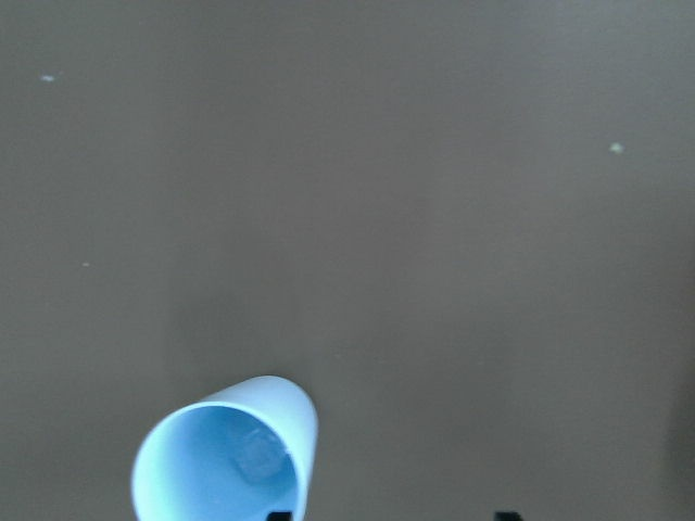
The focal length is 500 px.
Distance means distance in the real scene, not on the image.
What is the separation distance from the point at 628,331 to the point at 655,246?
0.047 metres

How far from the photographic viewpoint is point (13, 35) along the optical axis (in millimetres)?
303

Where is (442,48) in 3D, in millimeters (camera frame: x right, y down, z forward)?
(51, -115, 273)

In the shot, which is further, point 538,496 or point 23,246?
point 23,246

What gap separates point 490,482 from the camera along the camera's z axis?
280mm

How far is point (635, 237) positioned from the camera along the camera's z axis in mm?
266

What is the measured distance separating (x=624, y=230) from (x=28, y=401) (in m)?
0.363

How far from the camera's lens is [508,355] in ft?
0.906

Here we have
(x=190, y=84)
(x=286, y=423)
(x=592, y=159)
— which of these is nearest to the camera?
(x=286, y=423)

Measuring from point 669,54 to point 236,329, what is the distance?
0.277 meters

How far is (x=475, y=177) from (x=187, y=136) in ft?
0.544

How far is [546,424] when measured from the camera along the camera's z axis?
10.84 inches

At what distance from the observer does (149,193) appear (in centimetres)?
29.6

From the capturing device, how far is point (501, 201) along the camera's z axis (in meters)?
0.273

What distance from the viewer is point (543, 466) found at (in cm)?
27.6

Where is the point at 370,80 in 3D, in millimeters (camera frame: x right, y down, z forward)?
(12, -99, 278)

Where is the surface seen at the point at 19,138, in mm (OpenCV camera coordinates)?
(-201, -73, 305)

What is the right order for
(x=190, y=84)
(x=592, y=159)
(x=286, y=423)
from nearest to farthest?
(x=286, y=423)
(x=592, y=159)
(x=190, y=84)

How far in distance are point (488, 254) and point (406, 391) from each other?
0.292 ft

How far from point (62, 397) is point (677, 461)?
0.355 metres

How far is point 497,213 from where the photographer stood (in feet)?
0.897

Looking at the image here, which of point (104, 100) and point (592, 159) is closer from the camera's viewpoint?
point (592, 159)

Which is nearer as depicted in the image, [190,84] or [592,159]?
[592,159]
